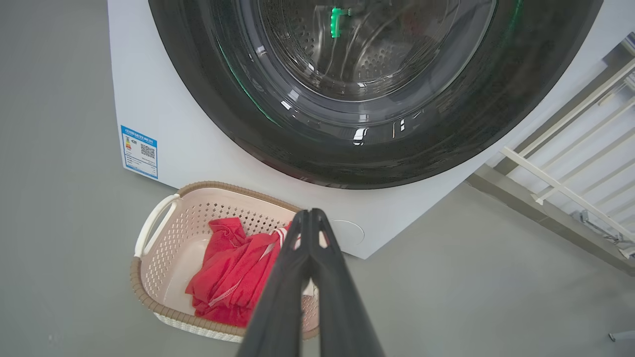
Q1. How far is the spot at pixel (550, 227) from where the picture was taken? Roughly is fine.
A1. 45 inches.

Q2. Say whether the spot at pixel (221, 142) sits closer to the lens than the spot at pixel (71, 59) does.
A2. Yes.

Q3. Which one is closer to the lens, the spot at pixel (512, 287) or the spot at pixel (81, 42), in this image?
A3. The spot at pixel (81, 42).

